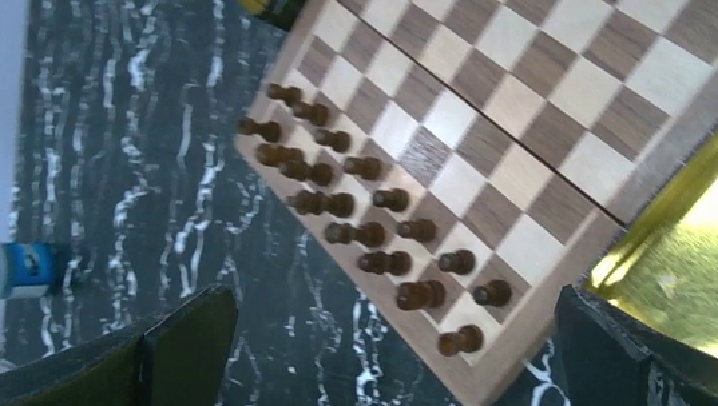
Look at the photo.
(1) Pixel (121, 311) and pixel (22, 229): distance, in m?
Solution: About 0.244m, straight-line.
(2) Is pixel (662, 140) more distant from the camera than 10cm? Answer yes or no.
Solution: Yes.
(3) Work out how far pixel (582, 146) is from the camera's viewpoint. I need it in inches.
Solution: That's 12.1in.
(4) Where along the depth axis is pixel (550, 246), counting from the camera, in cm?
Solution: About 31.4cm from the camera.
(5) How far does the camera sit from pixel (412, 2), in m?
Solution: 0.386m.
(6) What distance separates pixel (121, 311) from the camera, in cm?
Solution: 61.7cm or so.
